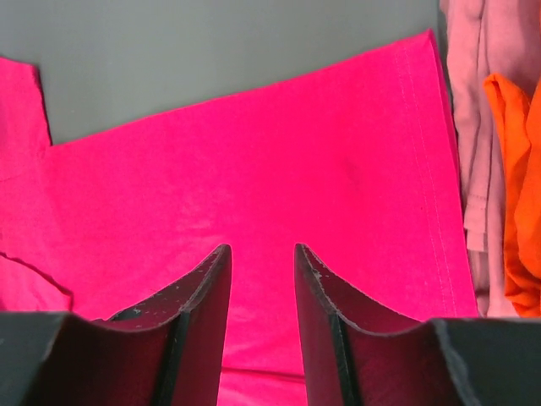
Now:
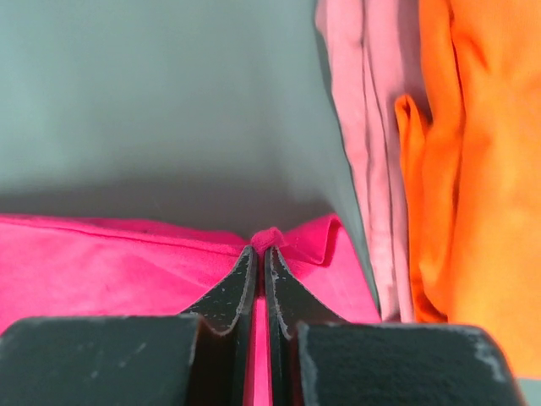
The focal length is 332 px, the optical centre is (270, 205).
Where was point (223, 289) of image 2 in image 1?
on the gripper
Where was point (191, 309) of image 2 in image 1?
on the gripper
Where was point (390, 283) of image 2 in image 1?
[481, 250]
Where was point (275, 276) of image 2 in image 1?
on the gripper
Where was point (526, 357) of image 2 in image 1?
out of view
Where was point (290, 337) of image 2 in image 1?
on the gripper
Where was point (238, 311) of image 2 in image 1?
on the gripper
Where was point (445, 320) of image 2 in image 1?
[538, 283]
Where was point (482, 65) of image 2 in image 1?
out of view
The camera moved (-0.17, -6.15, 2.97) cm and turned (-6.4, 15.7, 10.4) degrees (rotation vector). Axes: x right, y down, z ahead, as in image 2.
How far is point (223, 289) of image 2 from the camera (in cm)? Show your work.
In image 1: it moves with the camera, so can't triangulate
Estimated depth ≈ 9.3 cm
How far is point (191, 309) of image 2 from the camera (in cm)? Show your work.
In image 1: it moves with the camera, so can't triangulate
Estimated depth ≈ 8.0 cm
